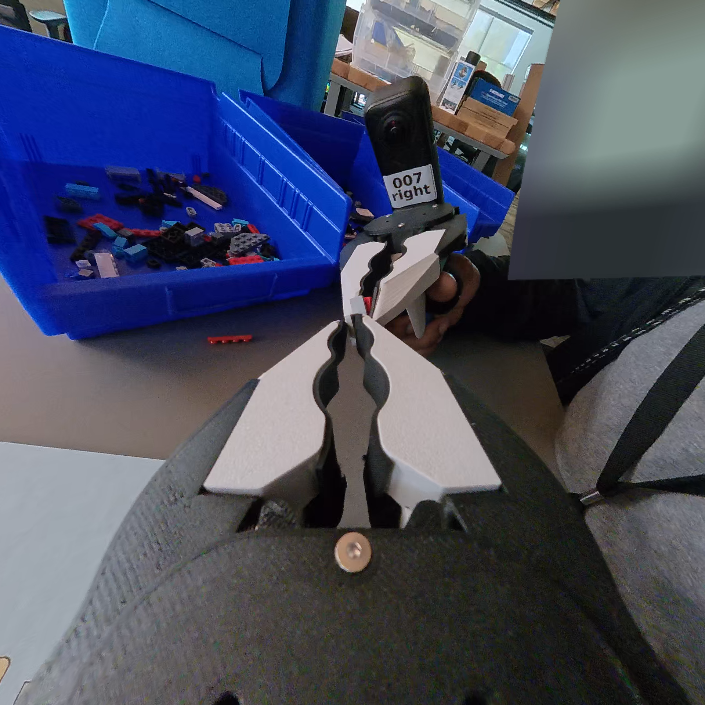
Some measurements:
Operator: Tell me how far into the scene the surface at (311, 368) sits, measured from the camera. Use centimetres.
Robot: About 9.9 centimeters
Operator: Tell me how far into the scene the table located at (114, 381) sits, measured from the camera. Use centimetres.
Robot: About 18.8 centimeters
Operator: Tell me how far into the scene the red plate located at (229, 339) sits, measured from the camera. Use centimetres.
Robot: About 23.3 centimeters
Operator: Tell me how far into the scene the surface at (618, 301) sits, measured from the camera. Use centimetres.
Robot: About 31.6 centimeters
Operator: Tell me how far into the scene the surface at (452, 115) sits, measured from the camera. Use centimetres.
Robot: About 123.4 centimeters
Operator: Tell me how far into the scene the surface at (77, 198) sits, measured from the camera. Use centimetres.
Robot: About 29.0 centimeters
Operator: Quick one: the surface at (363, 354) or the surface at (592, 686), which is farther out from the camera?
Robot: The surface at (363, 354)
